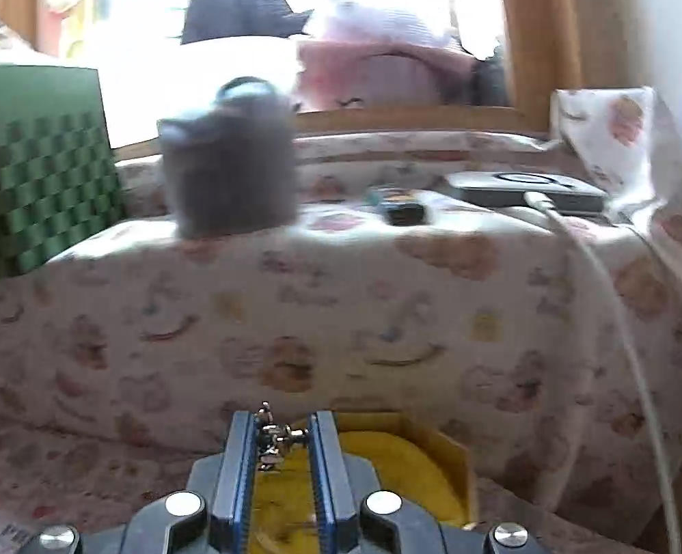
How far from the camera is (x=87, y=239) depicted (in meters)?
0.247

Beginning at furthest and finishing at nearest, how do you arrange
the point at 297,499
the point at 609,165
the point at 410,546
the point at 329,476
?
the point at 609,165
the point at 297,499
the point at 329,476
the point at 410,546

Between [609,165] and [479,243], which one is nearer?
[479,243]

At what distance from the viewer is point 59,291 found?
214mm

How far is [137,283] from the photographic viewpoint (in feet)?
0.686

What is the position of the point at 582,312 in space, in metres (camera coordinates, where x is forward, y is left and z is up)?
(0.179, -0.118, -0.014)

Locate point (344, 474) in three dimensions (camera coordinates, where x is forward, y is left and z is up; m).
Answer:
(0.085, -0.002, -0.043)

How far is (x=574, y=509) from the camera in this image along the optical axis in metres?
0.237

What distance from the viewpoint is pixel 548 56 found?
28.7 centimetres

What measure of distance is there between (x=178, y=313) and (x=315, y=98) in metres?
0.247

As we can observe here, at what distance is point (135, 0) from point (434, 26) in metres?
0.557

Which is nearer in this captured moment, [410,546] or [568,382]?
[410,546]

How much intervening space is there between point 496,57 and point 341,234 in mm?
274

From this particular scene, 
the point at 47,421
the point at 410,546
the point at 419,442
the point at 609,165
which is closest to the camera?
the point at 410,546

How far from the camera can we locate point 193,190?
209mm

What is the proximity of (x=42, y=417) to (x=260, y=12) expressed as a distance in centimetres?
63.4

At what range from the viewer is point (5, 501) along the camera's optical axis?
0.179 meters

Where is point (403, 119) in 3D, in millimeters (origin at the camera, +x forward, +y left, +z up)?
(315, -52, 125)

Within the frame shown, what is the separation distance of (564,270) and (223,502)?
18.2 centimetres

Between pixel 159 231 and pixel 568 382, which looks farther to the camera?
pixel 159 231

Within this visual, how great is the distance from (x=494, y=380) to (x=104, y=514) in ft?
0.770

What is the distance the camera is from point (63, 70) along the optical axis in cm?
21.5

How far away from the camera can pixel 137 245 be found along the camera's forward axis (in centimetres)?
20.8
